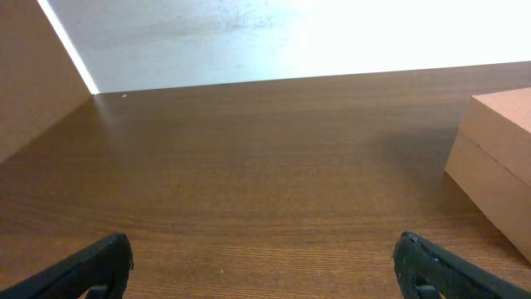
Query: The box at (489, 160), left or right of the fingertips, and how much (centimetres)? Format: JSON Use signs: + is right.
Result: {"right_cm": 21.0}
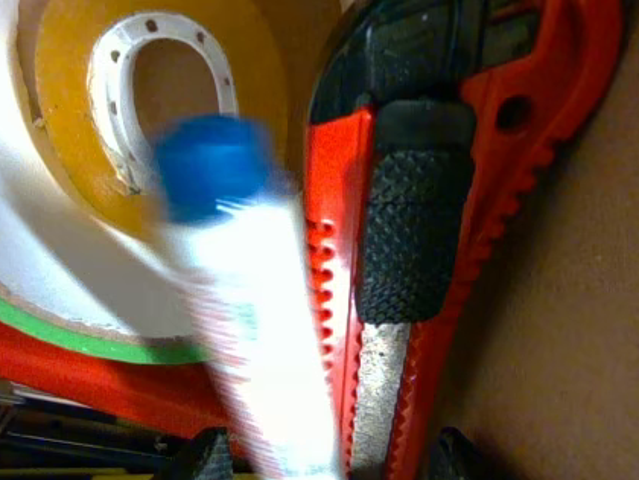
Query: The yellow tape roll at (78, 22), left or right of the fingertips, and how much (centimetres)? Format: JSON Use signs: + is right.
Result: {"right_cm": -5.0}
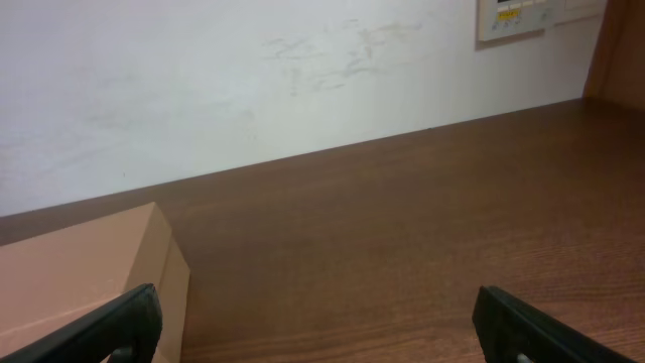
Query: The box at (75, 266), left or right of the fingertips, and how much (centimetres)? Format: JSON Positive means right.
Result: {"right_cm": -20.0}
